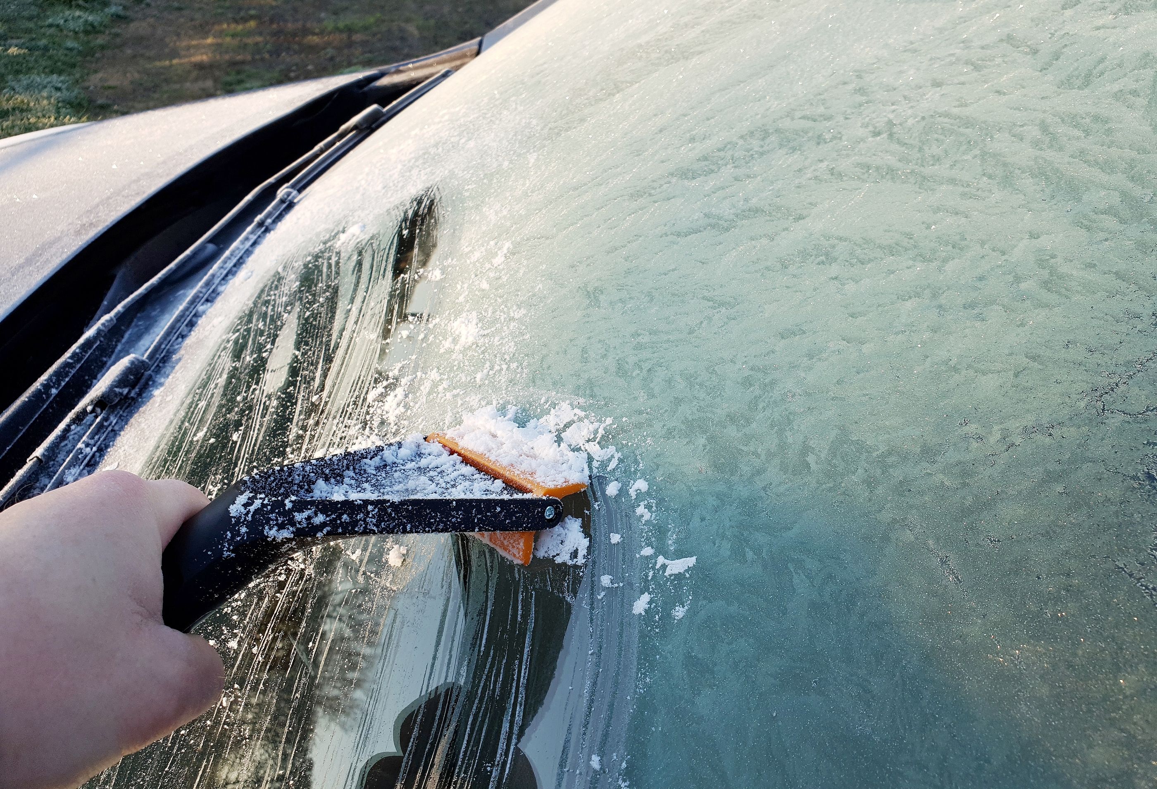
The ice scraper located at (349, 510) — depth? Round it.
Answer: Approx. 33cm.
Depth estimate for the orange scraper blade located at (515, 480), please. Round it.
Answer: Approx. 37cm.
